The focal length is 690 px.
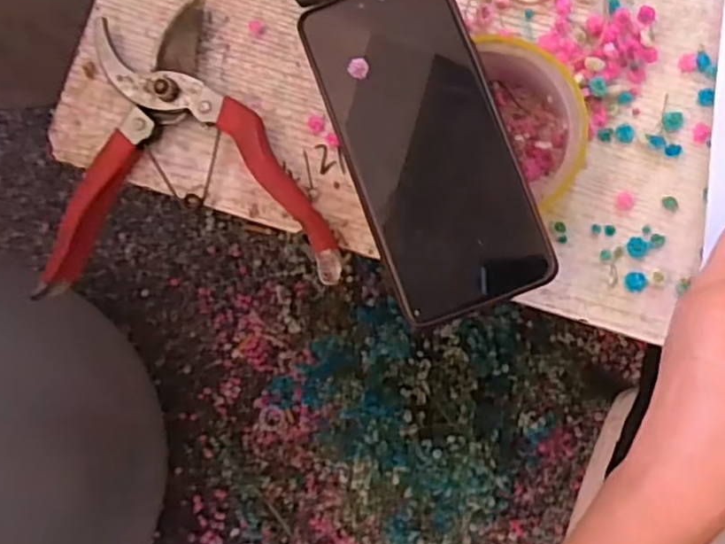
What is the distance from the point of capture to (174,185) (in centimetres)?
39.7

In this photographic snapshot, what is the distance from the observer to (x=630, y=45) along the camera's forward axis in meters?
0.35

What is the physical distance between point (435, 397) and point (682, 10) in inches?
23.62

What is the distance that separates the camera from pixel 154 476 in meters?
0.90

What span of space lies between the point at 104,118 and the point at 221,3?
0.311 feet

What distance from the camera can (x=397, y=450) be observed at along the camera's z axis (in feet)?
2.71

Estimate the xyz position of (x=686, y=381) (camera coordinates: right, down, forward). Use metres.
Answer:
(0.127, 0.043, 0.257)

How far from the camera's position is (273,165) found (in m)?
0.38

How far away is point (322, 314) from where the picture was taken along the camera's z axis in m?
1.00

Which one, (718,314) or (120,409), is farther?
(120,409)

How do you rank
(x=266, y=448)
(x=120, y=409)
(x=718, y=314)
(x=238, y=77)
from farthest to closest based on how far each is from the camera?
1. (x=266, y=448)
2. (x=120, y=409)
3. (x=238, y=77)
4. (x=718, y=314)

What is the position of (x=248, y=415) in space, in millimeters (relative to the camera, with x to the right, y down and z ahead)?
(-159, 203, 1031)

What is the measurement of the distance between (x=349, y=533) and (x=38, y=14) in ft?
2.48

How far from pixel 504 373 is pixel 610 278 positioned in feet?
1.86

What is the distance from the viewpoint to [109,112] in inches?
16.43

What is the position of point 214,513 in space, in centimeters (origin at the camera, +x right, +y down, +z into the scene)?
(-20.5, 34.3, 104.3)

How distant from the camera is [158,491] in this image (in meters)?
0.93

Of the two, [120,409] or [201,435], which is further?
[201,435]

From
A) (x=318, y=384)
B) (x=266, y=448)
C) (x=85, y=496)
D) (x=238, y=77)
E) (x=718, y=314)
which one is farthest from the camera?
(x=266, y=448)

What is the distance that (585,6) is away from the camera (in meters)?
0.36

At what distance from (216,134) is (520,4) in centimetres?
18.5

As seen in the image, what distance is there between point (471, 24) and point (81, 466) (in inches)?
20.93

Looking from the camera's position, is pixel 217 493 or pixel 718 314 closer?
pixel 718 314
